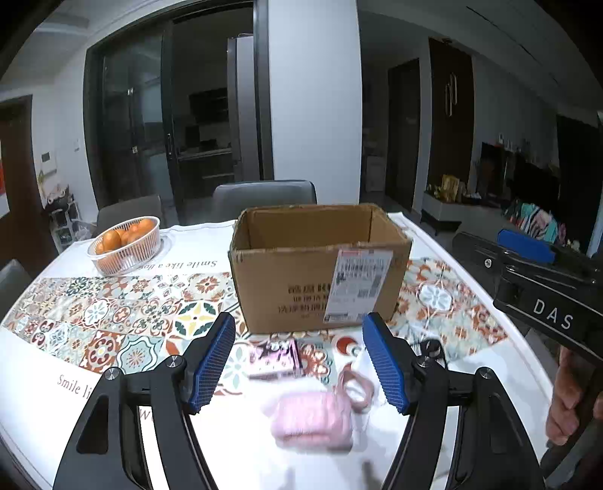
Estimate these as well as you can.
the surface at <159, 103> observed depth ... 117cm
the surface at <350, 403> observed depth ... 23cm
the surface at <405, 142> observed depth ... 264cm
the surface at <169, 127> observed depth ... 126cm
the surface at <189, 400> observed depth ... 6cm
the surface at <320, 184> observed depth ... 150cm
